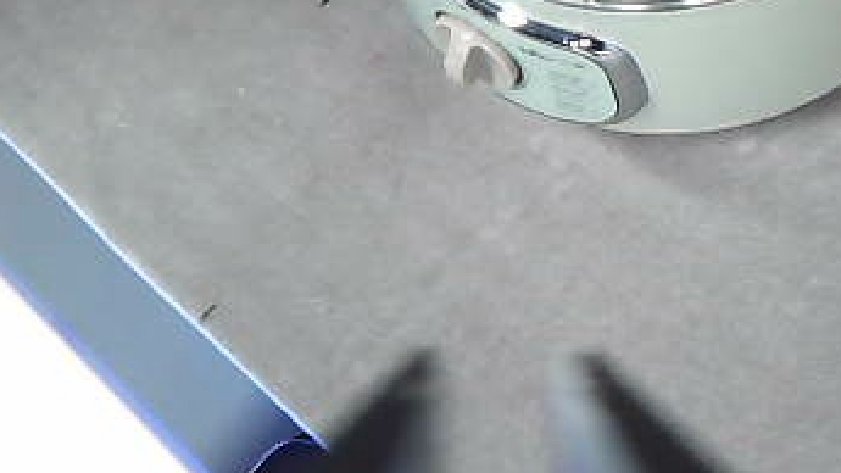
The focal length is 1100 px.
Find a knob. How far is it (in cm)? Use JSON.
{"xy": [471, 57], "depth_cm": 41.2}
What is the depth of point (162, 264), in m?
0.505
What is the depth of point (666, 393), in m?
0.446
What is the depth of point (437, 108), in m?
0.505
